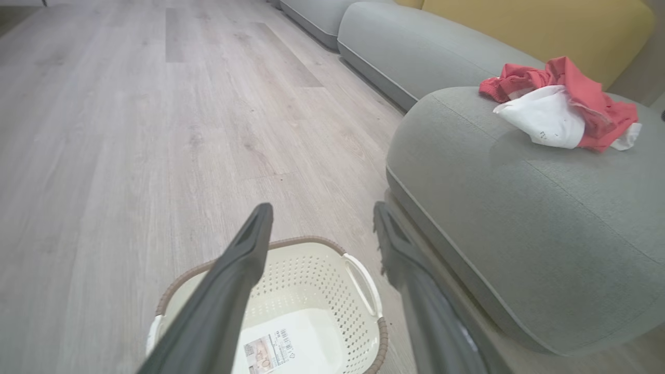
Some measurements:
Of the two, the yellow backrest at column 519, row 26 and pixel column 604, row 24, the farther is the yellow backrest at column 519, row 26.
In the real scene, pixel column 604, row 24 and the yellow backrest at column 519, row 26 are separated by 363 mm, point to point.
The distance from the camera to pixel column 610, row 135 is 392 mm.
Relative to the camera, pixel column 208, row 232 sits at a depth of 610 mm.
In the comparison between pixel column 209, row 78 and pixel column 489, row 190, the closer to the camera is pixel column 489, row 190.
The depth of pixel column 601, row 280 is 340 mm.
Relative to the camera, pixel column 257, row 81 sits at a depth of 1297 mm.
Taking depth into account, pixel column 208, row 232 and pixel column 257, row 81 are 935 mm apart.
